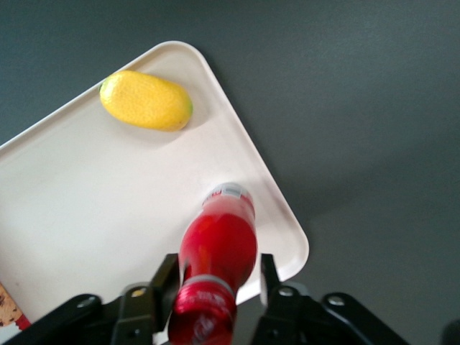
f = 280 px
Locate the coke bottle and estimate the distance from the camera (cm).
(218, 248), 15 centimetres

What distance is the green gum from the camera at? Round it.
No green gum in view, so I can't say.

